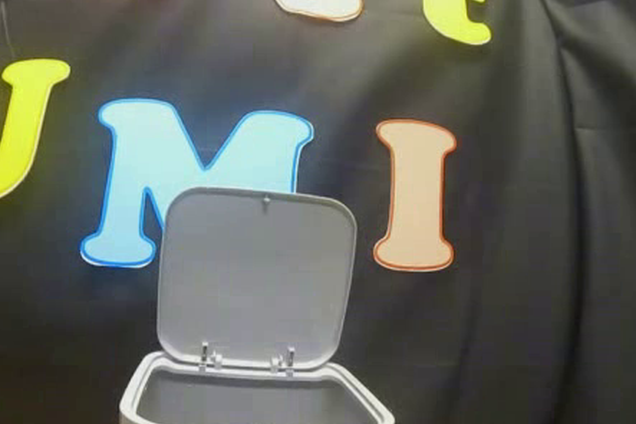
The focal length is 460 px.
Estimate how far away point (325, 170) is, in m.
0.737
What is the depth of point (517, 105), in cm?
79.1
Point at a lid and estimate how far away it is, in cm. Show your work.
Location: (253, 242)
Endpoints: (159, 271), (348, 287)
Apparent span = sqrt((348 - 159)**2 + (287 - 271)**2) = 190 px
True span ~ 19.1 cm
Depth = focal length * true span / apparent span = 460 * 19.1 / 190 = 46.2 cm
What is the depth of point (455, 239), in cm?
78.2
